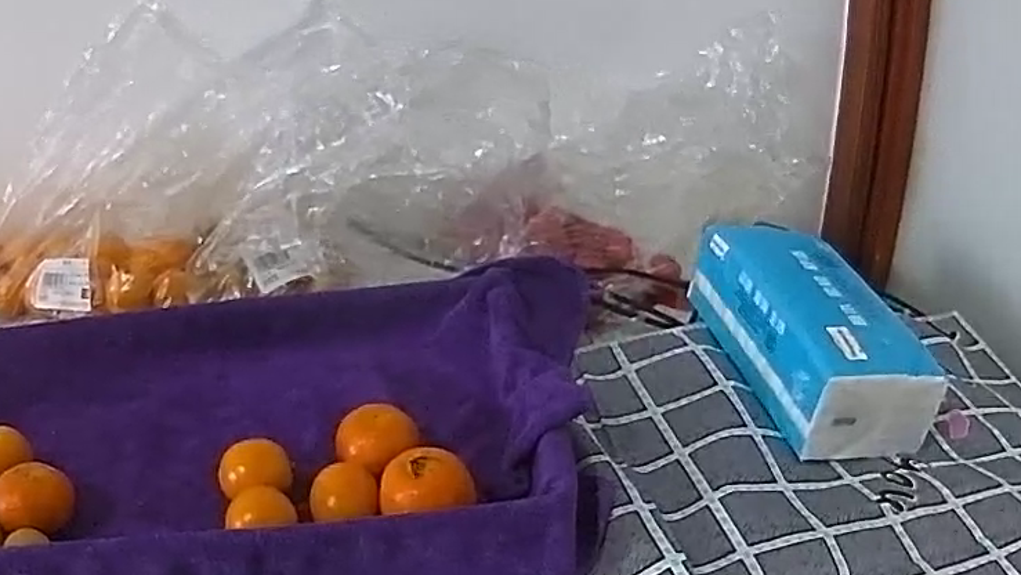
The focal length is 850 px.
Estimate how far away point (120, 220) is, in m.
0.549
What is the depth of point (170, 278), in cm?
55.2
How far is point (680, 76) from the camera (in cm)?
57.5
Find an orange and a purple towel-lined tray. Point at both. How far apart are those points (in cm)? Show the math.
Orange: at (426, 474), depth: about 36.1 cm
Purple towel-lined tray: at (134, 400), depth: about 46.8 cm
Difference across the image: about 17.7 cm
Depth difference = 46.8 - 36.1 = 10.7 cm
Straight-line distance = sqrt(difference across the image^2 + depth difference^2) = sqrt(17.7^2 + 10.7^2) = 20.7 cm
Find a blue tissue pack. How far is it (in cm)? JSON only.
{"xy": [847, 382], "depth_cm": 37.8}
